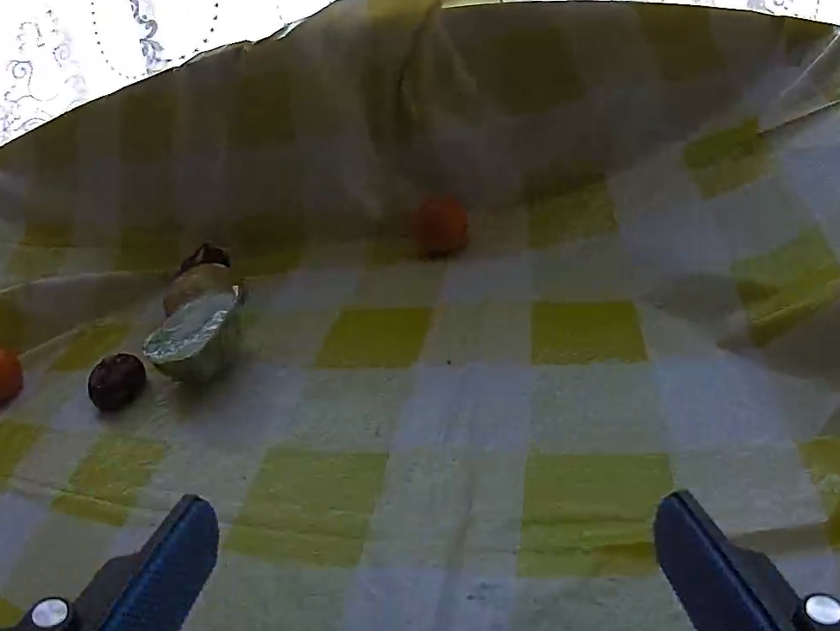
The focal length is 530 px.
Verify: width of the small orange fruit at x=441, y=220 > 8.5 cm? (yes/no)

No

How far does the small orange fruit at x=441, y=220 lie from the point of view of this shot?

34.1 cm from the camera.

